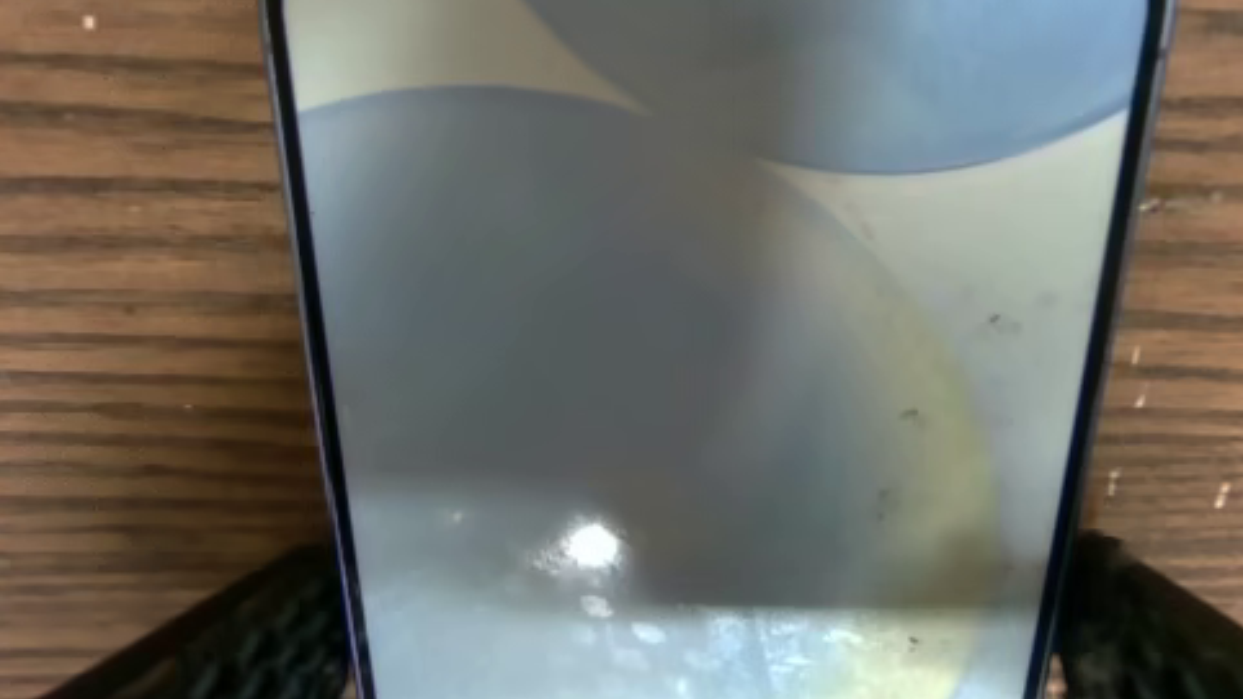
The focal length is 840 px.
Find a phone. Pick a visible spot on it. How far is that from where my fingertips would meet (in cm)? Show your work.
Where the fingertips would meet: pixel (664, 589), depth ≈ 9.5 cm
Phone: pixel (713, 132), depth ≈ 7.4 cm
Ahead = object depth - fingertip depth = 7.4 - 9.5 = -2.1 cm
Right of the fingertips ≈ 0.4 cm
Down from the fingertips ≈ -4.8 cm
Distance = sqrt(ahead^2 + right^2 + down^2) = sqrt((-2.1)^2 + 0.4^2 + (-4.8)^2) = 5.3 cm
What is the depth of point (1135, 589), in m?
0.080
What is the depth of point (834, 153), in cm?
7.5
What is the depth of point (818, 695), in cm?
9.3
